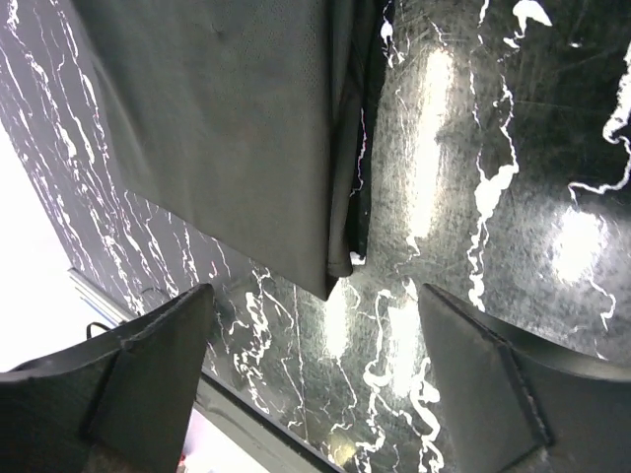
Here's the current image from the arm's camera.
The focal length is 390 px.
The distance from the camera to the point at (x=70, y=91) is 15.3 inches.
From the viewpoint of this photo, the point at (x=439, y=376) is 5.0 inches away.
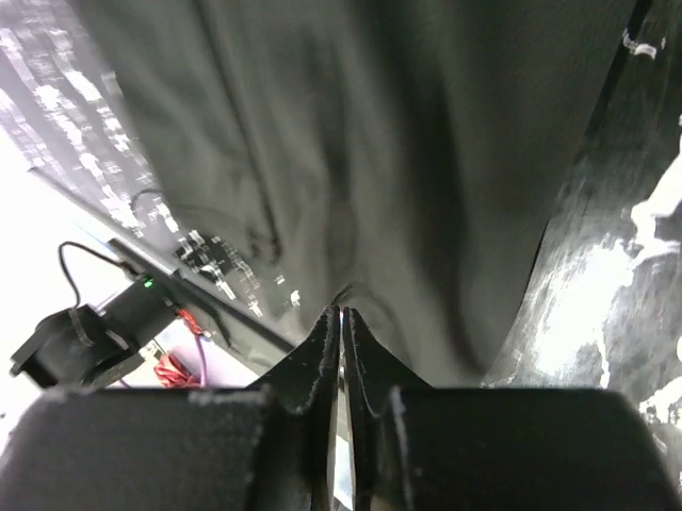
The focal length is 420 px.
The distance from the camera to the point at (x=569, y=379) is 6.4 inches.
From the viewpoint of this photo, the point at (x=93, y=60) is 9.1 inches away.
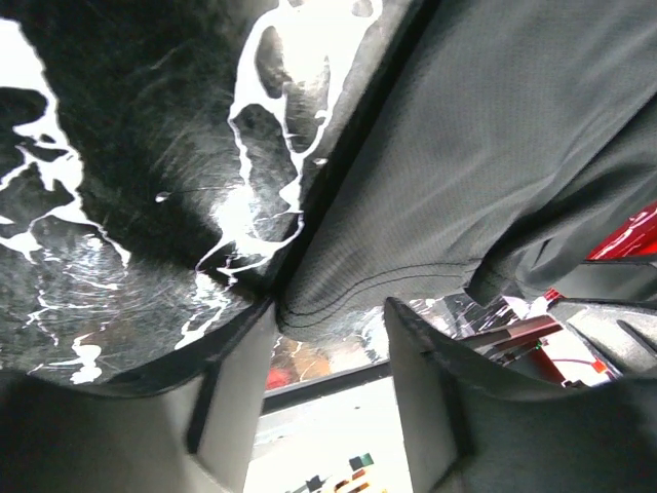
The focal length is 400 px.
The distance from the camera to the point at (x=41, y=427) is 1.4 inches.
From the viewpoint of this photo, the point at (x=82, y=43) is 2.4 inches away.
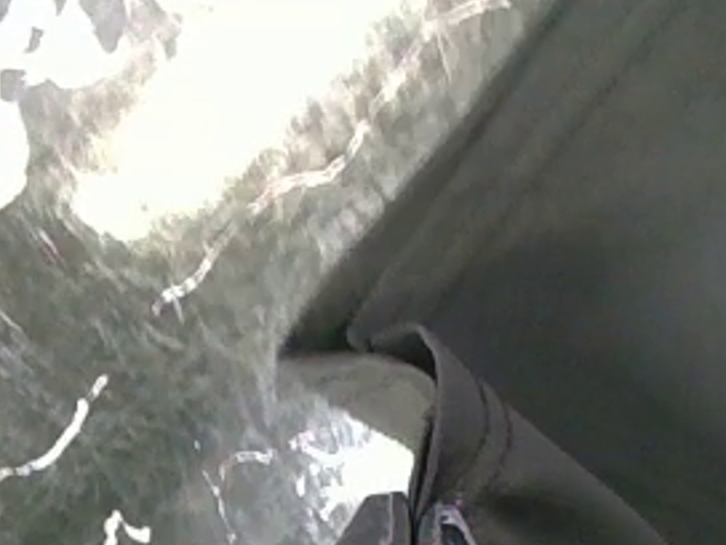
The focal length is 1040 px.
The distance from the camera to the point at (x=465, y=313) is 9.1 inches.
From the viewpoint of this photo, the point at (x=372, y=6) is 8.5 inches away.
